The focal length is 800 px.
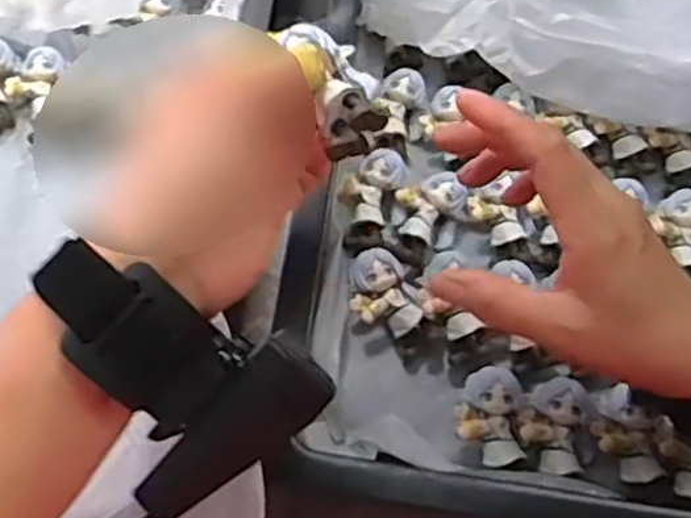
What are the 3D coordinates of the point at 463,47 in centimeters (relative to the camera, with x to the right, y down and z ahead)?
(7.3, -13.2, 49.2)

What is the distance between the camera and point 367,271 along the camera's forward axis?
0.455 meters

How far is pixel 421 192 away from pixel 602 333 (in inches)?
6.94

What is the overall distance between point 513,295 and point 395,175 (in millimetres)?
159

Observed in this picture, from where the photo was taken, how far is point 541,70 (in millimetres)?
492

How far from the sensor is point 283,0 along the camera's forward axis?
564 mm

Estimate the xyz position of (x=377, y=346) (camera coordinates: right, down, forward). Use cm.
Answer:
(1.7, 4.8, 46.1)

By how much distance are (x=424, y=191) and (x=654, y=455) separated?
18.6 cm

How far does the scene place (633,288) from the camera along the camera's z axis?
321mm

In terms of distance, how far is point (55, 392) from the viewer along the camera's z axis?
0.234m

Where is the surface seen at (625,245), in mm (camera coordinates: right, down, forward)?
(109, -6, 321)

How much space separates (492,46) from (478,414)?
0.219 metres

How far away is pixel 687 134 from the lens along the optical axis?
0.500 metres

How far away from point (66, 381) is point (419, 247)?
0.271 meters

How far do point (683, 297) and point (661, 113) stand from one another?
188 mm

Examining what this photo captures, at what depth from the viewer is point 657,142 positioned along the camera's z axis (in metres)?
0.499

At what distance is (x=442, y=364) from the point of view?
45.9 centimetres

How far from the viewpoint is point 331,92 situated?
296mm
